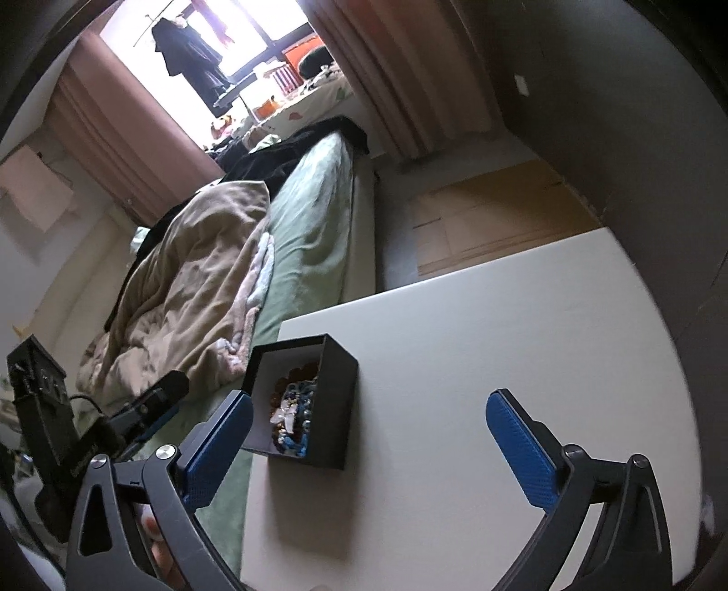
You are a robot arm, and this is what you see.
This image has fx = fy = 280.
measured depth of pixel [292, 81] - 1.55 m
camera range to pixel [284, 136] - 1.32 m
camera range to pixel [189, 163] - 1.31 m
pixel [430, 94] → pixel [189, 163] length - 1.45 m
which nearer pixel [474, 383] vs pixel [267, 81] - pixel [474, 383]
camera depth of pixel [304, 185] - 0.71 m
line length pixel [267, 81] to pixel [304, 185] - 1.72 m
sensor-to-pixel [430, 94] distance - 1.04 m
